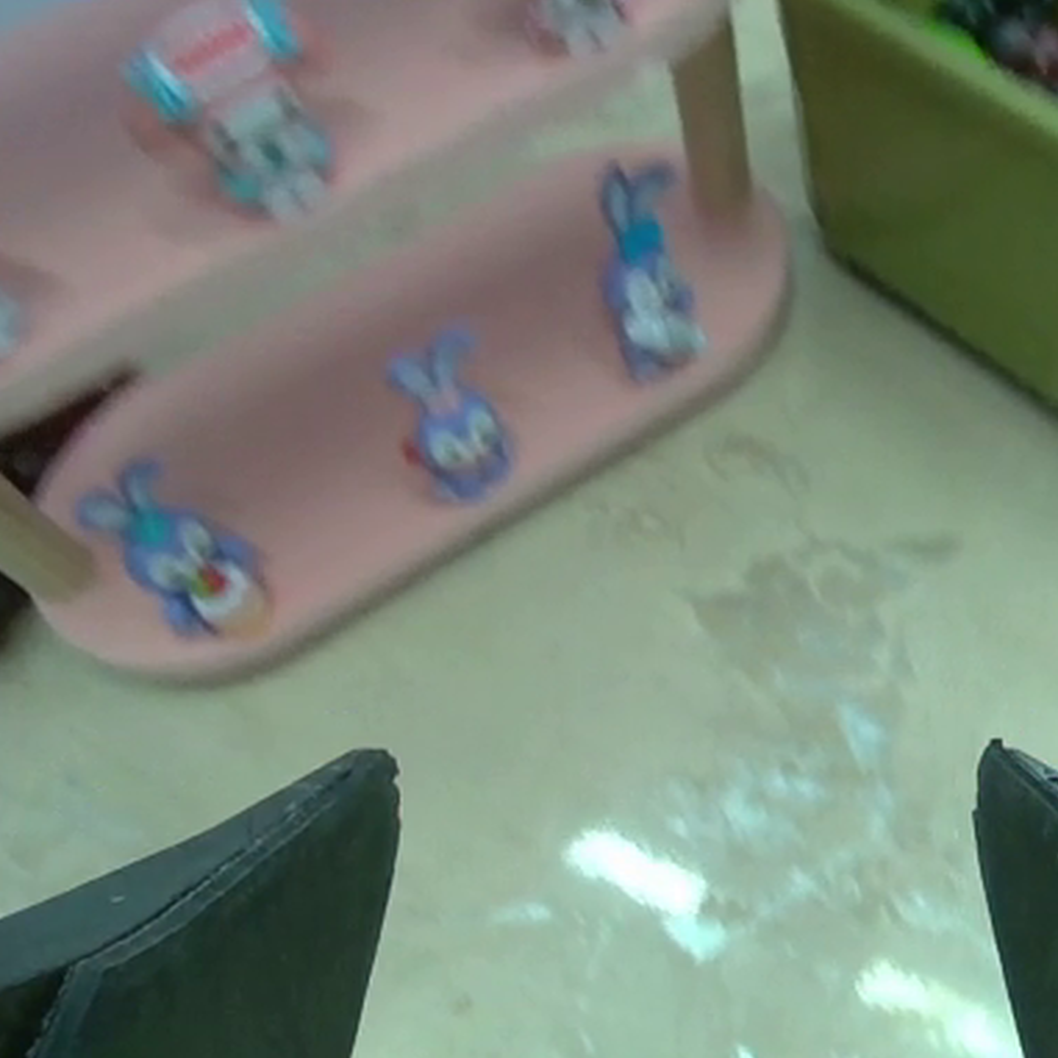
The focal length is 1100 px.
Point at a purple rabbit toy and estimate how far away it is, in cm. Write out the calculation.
Position in the image: (648, 292)
Opposite edges: (626, 170), (666, 372)
Size in pixels = sqrt((666 - 626)^2 + (372 - 170)^2) = 206 px
Real size: about 8.6 cm
Distance from the camera = focal length * real size / size in pixels = 1100 * 8.6 / 206 = 45.9 cm
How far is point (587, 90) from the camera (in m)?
0.353
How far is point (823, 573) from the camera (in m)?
0.469
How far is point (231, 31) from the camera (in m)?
0.289
